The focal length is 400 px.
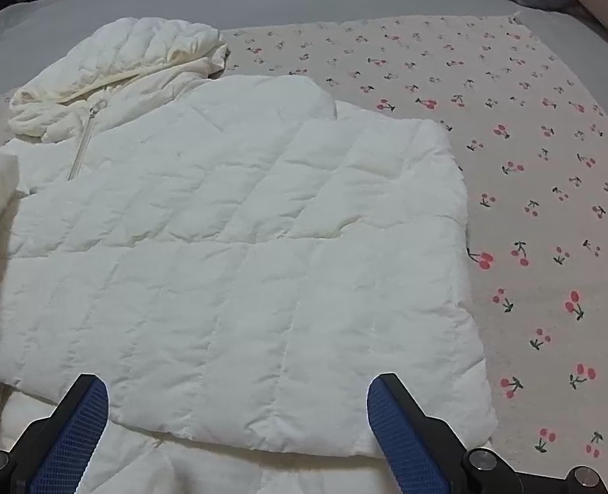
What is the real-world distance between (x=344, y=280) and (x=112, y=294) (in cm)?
12.0

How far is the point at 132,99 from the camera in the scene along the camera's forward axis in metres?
0.335

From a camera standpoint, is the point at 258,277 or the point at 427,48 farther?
the point at 427,48

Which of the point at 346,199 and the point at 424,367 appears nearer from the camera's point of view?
the point at 424,367

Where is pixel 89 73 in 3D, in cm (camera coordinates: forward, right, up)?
(36.9, -23.0, 20.0)

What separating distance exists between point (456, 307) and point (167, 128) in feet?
0.837

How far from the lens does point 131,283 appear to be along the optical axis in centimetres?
19.6

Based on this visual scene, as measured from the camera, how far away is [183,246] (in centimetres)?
21.0

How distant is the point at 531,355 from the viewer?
0.182 metres

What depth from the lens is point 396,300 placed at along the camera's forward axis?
0.545 feet

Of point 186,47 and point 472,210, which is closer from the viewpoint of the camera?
point 472,210

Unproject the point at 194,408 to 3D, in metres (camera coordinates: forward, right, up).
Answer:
(0.153, -0.045, -0.068)

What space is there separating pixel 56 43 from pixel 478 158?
0.762m

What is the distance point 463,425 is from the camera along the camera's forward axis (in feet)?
0.450

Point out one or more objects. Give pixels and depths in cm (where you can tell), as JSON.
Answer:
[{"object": "white quilted hooded jacket", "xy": [250, 259], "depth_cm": 19.9}, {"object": "cherry-print sheet", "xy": [594, 207]}]

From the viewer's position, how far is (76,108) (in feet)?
1.126

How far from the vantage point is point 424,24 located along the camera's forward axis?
42.0 cm

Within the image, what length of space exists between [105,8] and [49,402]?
0.848 metres
